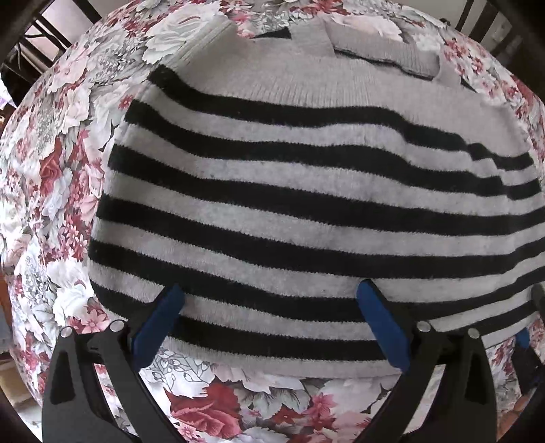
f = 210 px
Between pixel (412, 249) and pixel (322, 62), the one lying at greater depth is pixel (322, 62).
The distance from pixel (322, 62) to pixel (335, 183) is four inches.
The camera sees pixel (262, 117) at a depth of five inches.
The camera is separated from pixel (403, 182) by four inches.
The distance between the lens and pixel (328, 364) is four inches.
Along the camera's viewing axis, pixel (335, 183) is four inches out.
